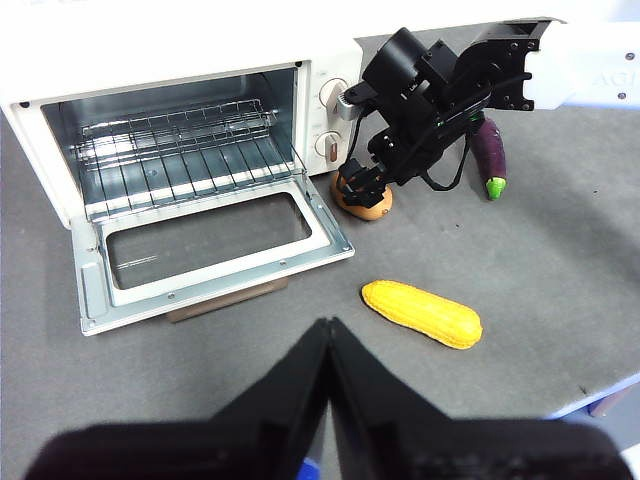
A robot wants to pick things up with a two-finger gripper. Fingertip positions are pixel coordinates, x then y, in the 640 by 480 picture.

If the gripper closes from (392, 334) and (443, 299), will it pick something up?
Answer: Yes

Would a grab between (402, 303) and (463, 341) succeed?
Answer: No

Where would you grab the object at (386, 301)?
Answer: [[405, 347], [424, 285]]

